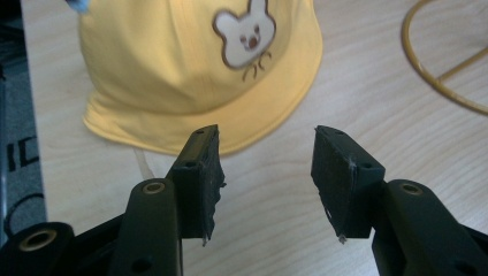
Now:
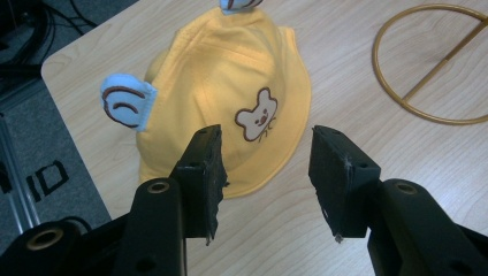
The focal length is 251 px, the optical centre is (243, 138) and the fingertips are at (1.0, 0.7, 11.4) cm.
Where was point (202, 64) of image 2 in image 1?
out of view
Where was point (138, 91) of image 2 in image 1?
out of view
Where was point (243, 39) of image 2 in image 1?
out of view
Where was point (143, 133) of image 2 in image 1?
[84, 16]
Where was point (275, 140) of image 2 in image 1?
[267, 93]
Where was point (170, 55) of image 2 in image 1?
out of view
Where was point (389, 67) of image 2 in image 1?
[422, 44]
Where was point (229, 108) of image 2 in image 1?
[208, 5]
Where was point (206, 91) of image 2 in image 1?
out of view
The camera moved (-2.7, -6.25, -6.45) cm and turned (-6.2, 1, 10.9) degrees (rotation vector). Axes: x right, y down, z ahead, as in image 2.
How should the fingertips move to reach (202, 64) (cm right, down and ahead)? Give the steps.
Same point in image 1: out of view, so can't triangulate
Depth by eye ≈ 19.4 cm
Right of the camera = (x - centre x) · depth / focal length = (202 - 243) · 19.4 / 251 = -3.2 cm
Down from the camera = (y - centre y) · depth / focal length = (64 - 138) · 19.4 / 251 = -5.7 cm
From the fingertips = (right, down, depth) - fingertips = (-3.2, -5.7, 19.4) - (1.0, 0.7, 11.4) = (-4.2, -6.4, 8.0) cm
Is that point where the fingertips would close? no
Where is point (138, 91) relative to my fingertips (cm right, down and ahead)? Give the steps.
Same point in image 1: out of view, so can't triangulate
Depth by eye ≈ 17.4 cm
Right of the camera = (x - centre x) · depth / focal length = (138 - 243) · 17.4 / 251 = -7.3 cm
Down from the camera = (y - centre y) · depth / focal length = (91 - 138) · 17.4 / 251 = -3.3 cm
From the fingertips = (right, down, depth) - fingertips = (-7.3, -3.3, 17.4) - (1.0, 0.7, 11.4) = (-8.3, -4.0, 6.0) cm
Is that point where the fingertips would close? no
